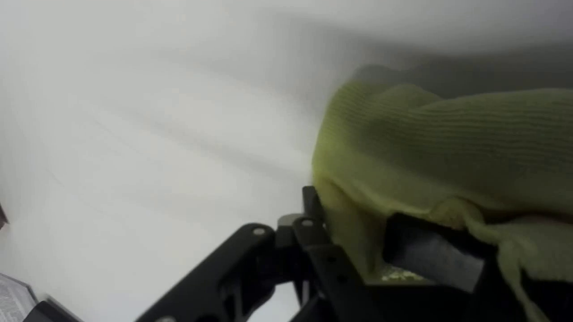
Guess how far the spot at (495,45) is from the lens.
~119 millimeters
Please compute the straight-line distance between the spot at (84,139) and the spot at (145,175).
~51 millimeters
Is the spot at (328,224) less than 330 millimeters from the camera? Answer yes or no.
yes
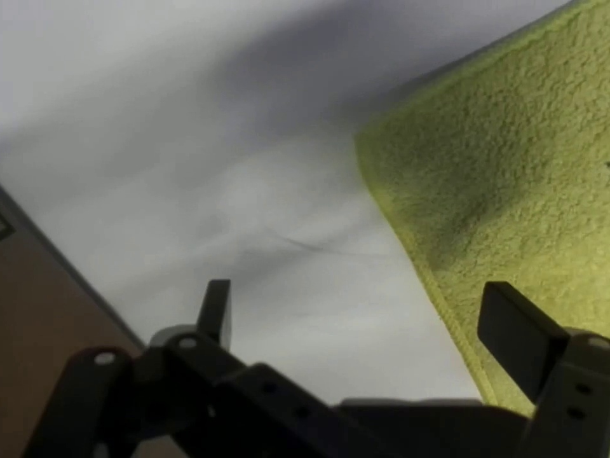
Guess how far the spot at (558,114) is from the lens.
~170 millimeters
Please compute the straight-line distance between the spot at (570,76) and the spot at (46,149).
~190 millimeters
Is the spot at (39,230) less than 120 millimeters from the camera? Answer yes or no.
no
